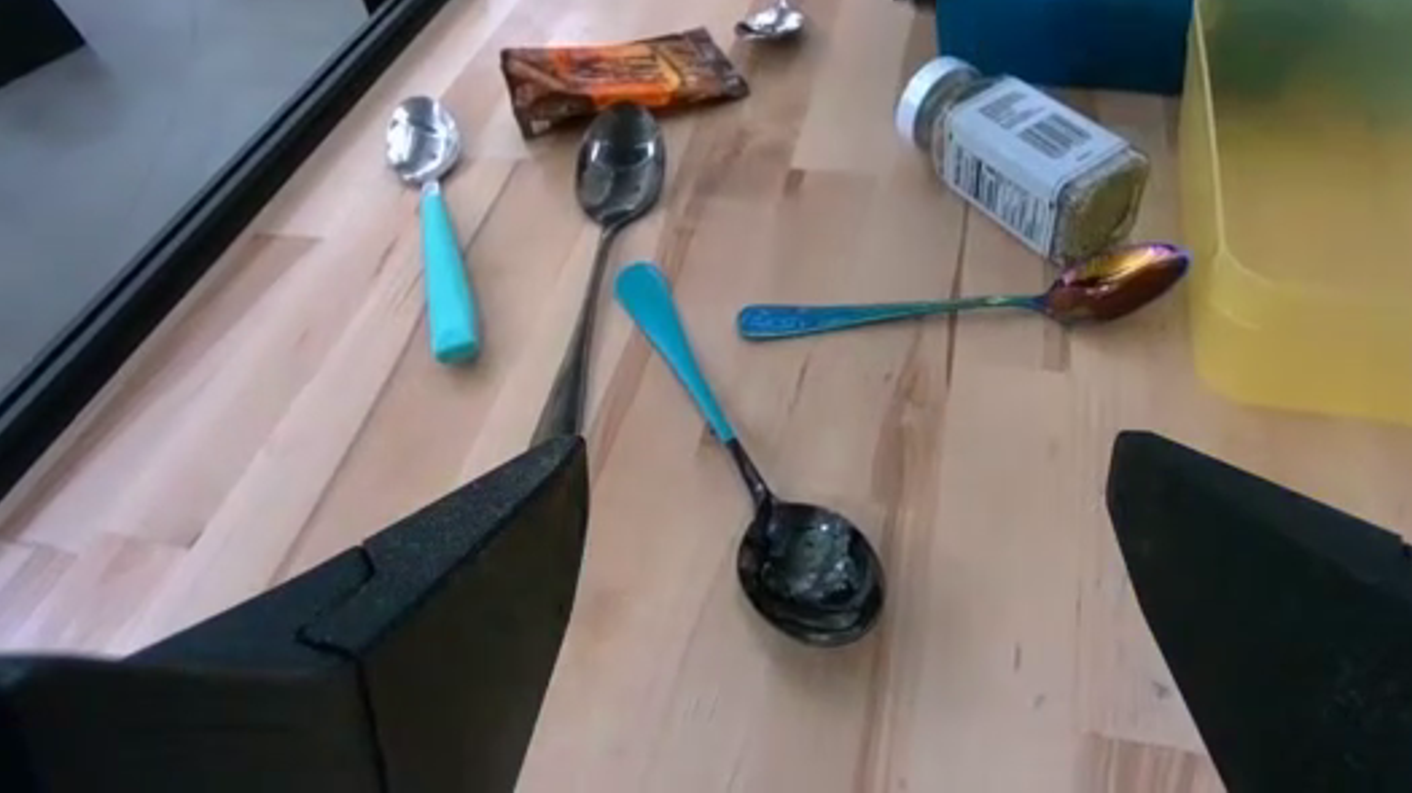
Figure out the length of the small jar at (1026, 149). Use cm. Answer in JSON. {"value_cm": 11.1}
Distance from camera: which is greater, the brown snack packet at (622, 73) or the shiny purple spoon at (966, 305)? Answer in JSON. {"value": "brown snack packet"}
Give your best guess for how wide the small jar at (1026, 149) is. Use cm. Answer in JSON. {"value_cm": 5.5}
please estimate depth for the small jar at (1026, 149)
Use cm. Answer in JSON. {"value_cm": 34.9}
